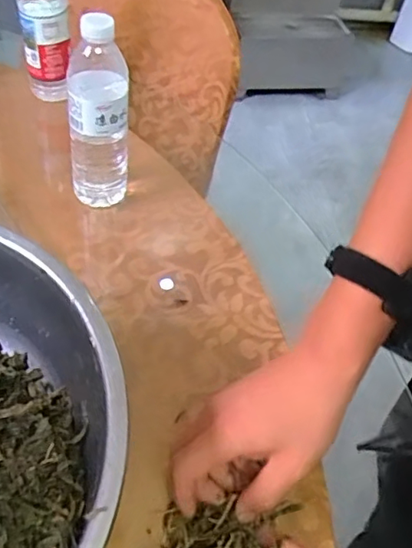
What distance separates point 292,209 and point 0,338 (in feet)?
4.83

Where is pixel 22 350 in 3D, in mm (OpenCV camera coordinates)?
(-149, 62, 450)

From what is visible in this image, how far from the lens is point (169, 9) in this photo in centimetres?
74.8

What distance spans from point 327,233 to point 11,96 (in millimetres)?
1160

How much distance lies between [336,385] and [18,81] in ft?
2.26

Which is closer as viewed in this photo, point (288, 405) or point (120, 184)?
point (288, 405)

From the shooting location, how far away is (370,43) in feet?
7.50

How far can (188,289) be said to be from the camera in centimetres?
59.0

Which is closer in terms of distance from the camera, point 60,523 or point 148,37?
point 60,523

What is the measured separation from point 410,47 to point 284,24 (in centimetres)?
80.1

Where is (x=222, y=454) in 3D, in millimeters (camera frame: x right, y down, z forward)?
(10, 122, 388)

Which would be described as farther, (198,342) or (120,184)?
(120,184)

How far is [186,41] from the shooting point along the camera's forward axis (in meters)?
0.77

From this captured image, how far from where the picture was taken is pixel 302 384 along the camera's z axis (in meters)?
0.39

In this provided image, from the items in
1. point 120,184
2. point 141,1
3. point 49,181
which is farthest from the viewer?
point 49,181

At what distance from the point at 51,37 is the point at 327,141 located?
147.2 cm

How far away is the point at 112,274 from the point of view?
1.945ft

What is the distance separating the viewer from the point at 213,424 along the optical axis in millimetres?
395

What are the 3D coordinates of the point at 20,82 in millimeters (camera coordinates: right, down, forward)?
(-285, -295, 835)

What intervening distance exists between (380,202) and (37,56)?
1.764 ft

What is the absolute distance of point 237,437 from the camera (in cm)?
38.9

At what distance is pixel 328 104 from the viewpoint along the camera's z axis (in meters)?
2.19

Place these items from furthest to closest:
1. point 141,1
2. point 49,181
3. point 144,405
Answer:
1. point 49,181
2. point 141,1
3. point 144,405
